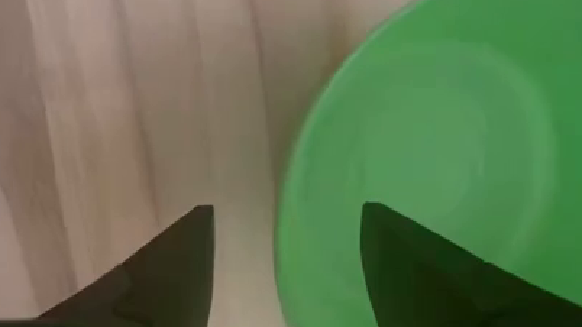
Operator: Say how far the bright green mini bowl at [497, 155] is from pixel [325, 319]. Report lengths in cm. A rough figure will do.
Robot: Approx. 8 cm
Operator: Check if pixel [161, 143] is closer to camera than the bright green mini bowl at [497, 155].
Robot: Yep
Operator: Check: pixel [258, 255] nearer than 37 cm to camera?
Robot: Yep
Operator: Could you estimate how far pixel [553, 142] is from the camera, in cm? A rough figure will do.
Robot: Approx. 16 cm
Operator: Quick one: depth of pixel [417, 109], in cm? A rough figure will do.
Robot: Approx. 15 cm
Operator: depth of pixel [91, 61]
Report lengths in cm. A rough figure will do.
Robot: Approx. 13 cm
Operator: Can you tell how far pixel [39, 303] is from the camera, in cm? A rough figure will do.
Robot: Approx. 14 cm
